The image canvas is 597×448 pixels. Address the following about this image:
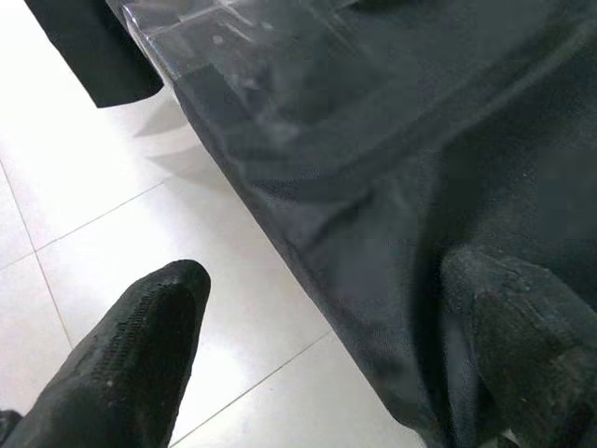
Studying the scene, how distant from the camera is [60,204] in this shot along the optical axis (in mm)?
890

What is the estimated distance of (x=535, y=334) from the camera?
0.216 ft

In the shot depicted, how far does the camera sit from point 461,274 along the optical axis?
89mm

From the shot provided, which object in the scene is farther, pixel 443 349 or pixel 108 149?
pixel 108 149

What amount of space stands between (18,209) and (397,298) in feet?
3.484

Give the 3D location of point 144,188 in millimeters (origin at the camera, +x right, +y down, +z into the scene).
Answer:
(-385, -87, 900)

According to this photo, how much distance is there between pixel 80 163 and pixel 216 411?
0.677 metres

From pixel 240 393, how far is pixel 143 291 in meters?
0.700

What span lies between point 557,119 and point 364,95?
2.32 inches

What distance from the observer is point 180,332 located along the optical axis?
8.2 cm

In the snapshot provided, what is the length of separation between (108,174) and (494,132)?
972 mm

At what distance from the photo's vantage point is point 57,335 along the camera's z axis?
0.770 metres

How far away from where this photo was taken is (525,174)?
0.109 metres

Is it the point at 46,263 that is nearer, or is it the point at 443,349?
the point at 443,349

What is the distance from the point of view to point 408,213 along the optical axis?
10.6 centimetres

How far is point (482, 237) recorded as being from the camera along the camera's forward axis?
0.337ft

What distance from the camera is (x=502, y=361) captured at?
0.241ft

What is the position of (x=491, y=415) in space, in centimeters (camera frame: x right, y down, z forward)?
(4.0, 4.2, 8.3)

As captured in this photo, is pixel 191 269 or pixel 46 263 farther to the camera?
pixel 46 263

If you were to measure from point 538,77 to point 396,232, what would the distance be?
0.226 ft

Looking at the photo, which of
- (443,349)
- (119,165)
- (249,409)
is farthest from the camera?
(119,165)

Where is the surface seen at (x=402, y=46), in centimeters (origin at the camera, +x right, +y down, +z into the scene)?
(3.5, -6.4, 13.6)

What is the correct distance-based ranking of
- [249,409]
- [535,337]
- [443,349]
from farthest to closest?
[249,409] → [443,349] → [535,337]
